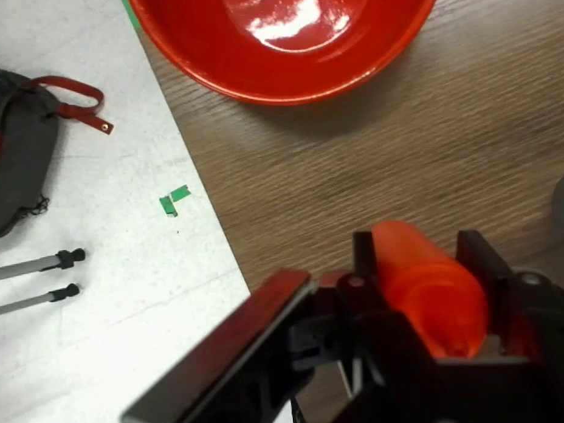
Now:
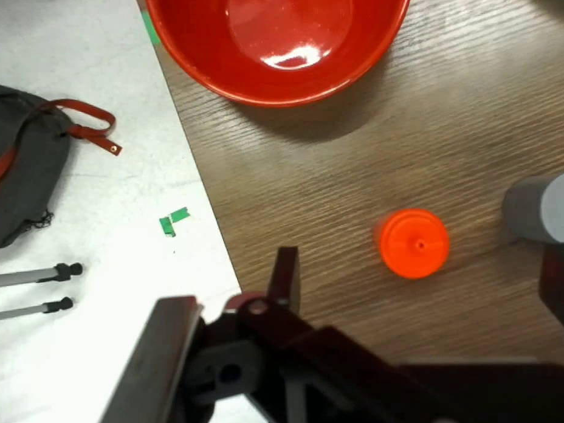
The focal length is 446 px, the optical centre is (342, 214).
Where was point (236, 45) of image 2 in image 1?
[232, 24]
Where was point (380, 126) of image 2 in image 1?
[408, 114]
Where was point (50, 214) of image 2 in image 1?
[46, 200]
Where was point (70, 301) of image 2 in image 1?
[76, 287]
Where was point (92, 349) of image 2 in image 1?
[104, 333]
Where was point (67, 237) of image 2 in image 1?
[66, 222]
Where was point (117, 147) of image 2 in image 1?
[108, 126]
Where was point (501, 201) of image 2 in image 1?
[550, 195]
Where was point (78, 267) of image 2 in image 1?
[81, 252]
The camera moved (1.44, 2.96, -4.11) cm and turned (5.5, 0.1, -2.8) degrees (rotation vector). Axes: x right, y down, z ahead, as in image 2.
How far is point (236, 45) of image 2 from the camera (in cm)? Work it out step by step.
Same point in image 1: (232, 24)
Lens distortion: small
With the camera's turn undone = (232, 24) rotated by (-5.5, -0.1, 2.8) degrees = (243, 68)
Shift in y = 68 - 45 = 23 px
Pixels from centre = 68 - 214 = -146 px
Depth = (focal length * move down - pixels from centre * move ahead) / shift = (446 * 2.96 - (-146) * (-4.11)) / 23 = (1320.16 - 600.06) / 23 = 720.1 / 23 = 31.3 cm
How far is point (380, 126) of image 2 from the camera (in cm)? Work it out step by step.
Same point in image 1: (408, 114)
Lens distortion: small
With the camera's turn undone = (408, 114) rotated by (-5.5, -0.1, 2.8) degrees = (410, 161)
Shift in y = 161 - 126 = 35 px
Pixels from centre = 161 - 214 = -53 px
Depth = (focal length * move down - pixels from centre * move ahead) / shift = (446 * 2.96 - (-53) * (-4.11)) / 35 = (1320.16 - 217.83) / 35 = 1102.33 / 35 = 31.5 cm
